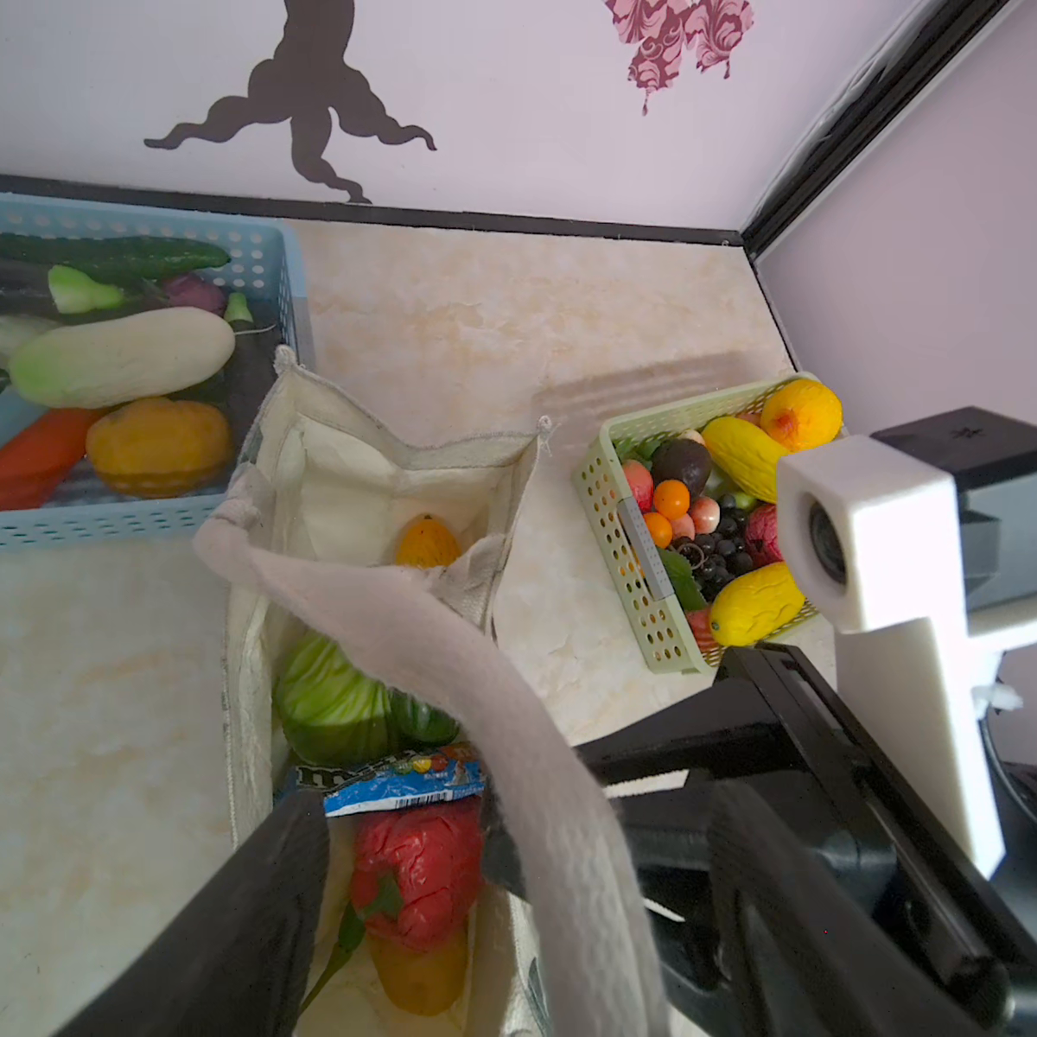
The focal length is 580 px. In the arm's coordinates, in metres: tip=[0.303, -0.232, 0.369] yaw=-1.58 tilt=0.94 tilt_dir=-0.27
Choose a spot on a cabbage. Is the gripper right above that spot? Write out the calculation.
Cabbage: pixel (334, 703)
Spot straight below the gripper: (350, 796)
Gap right in the picture ≈ -0.011 m
Gap up in the picture ≈ 0.046 m
Picture right, in the arm's axes = (cos(yaw), sin(yaw)) = (cos(-1.58), sin(-1.58)) = (-0.009, -1.000)
Picture up, in the arm's axes = (-sin(yaw), cos(yaw)) = (1.000, -0.009)
Move = gap right · picture right + gap up · picture up = -0.011 · (-0.009, -1.000) + 0.046 · (1.000, -0.009) = (0.046, 0.011) m
New position = tip + move = (0.303, -0.232) + (0.046, 0.011) = (0.349, -0.221) m
Length of the move = √(0.046² + 0.011²) = 0.047 m
Lined up (within 0.02 m)? 0.047 ≥ 0.02, so no
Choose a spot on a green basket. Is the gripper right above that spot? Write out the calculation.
Green basket: pixel (657, 620)
Spot straight below the gripper: (350, 796)
Gap right in the picture ≈ 0.240 m
Gap up in the picture ≈ 0.118 m
Picture right, in the arm's axes = (cos(yaw), sin(yaw)) = (cos(-1.58), sin(-1.58)) = (-0.009, -1.000)
Picture up, in the arm's axes = (-sin(yaw), cos(yaw)) = (1.000, -0.009)
Move = gap right · picture right + gap up · picture up = 0.240 · (-0.009, -1.000) + 0.118 · (1.000, -0.009) = (0.116, -0.241) m
New position = tip + move = (0.303, -0.232) + (0.116, -0.241) = (0.419, -0.473) m
Length of the move = √(0.116² + (-0.241)²) = 0.267 m
Lined up (within 0.02 m)? 0.267 ≥ 0.02, so no
